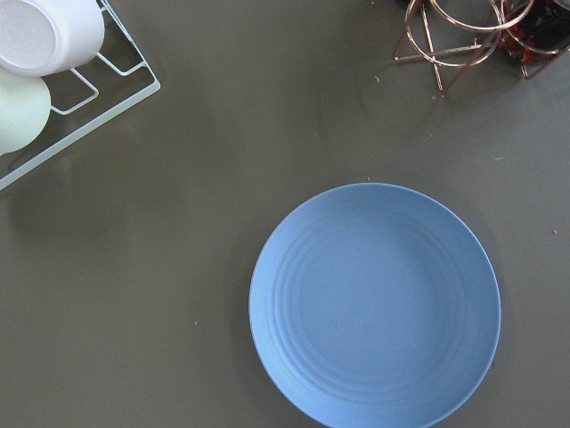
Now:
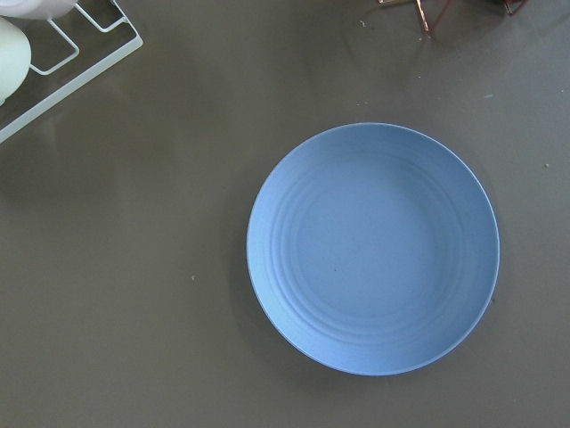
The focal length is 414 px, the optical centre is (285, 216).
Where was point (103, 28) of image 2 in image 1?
[123, 72]
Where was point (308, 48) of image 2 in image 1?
[322, 101]
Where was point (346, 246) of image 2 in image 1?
[347, 301]
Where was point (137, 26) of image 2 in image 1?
[156, 70]
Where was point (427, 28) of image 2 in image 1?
[441, 88]
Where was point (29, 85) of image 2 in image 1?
[50, 124]
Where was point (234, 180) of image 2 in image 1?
[242, 229]
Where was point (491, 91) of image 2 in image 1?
[502, 153]
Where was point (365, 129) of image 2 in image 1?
[373, 188]
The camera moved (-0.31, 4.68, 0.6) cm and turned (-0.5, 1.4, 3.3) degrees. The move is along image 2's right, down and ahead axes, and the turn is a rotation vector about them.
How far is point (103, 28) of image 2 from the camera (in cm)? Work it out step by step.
Match in image 1: (123, 72)
Lens distortion: small
With the camera's turn undone = (123, 72) rotated by (0.5, -1.4, -3.3) degrees = (102, 76)
Disparity in y = 76 - 28 = 48 px
Pixels from centre = 76 - 216 = -140 px
Depth = (focal length · move down - pixels from centre · move ahead) / disparity = (414 · 4.68 - (-140) · 0.6) / 48 = (1937.52 - (-84)) / 48 = 2021.52 / 48 = 42.1 cm
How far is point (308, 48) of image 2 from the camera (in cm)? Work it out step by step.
Match in image 1: (322, 101)
Lens distortion: small
With the camera's turn undone = (322, 101) rotated by (0.5, -1.4, -3.3) degrees = (305, 96)
Disparity in y = 96 - 48 = 48 px
Pixels from centre = 96 - 216 = -120 px
Depth = (focal length · move down - pixels from centre · move ahead) / disparity = (414 · 4.68 - (-120) · 0.6) / 48 = (1937.52 - (-72)) / 48 = 2009.52 / 48 = 41.9 cm
